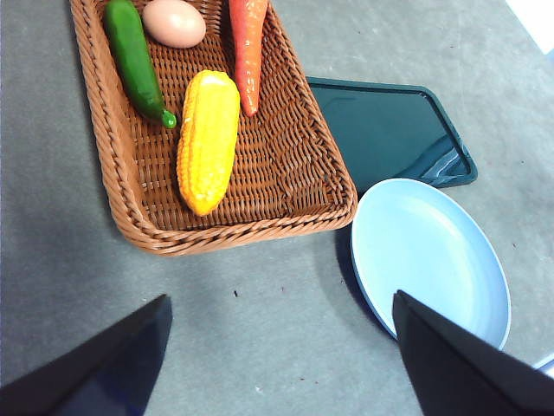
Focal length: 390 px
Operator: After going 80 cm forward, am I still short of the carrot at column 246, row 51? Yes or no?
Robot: No
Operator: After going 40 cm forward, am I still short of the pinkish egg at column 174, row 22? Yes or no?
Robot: No
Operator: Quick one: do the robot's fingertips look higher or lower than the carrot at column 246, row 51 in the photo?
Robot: Lower
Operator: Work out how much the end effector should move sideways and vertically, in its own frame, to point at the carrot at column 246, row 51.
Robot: Left 3.7 cm, then up 8.0 cm
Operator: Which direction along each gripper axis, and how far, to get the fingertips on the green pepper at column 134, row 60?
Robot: Left 12.7 cm, then up 7.1 cm, then forward 25.2 cm
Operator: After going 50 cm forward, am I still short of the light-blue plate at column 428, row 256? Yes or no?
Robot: No
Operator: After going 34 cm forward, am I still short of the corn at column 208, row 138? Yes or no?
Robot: No
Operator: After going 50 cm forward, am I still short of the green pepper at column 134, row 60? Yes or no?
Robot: No
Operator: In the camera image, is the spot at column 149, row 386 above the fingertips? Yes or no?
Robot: No
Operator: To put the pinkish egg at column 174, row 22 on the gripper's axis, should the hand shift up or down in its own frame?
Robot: Up
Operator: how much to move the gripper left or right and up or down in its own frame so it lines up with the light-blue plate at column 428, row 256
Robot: Right 16.0 cm, then down 13.1 cm
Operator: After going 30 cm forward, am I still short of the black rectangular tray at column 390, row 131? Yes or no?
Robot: Yes
